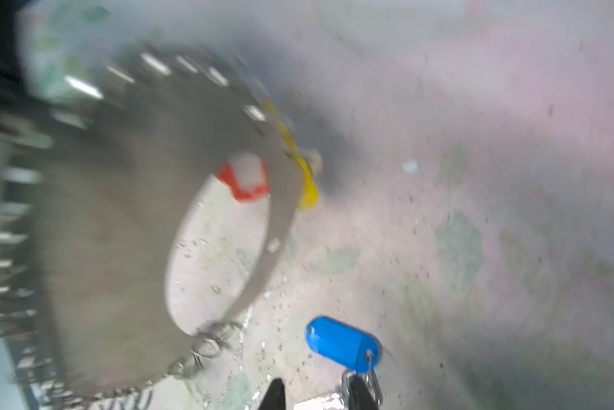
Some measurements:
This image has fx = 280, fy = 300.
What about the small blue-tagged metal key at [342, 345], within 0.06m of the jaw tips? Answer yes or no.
no

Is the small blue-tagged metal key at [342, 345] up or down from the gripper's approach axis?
down

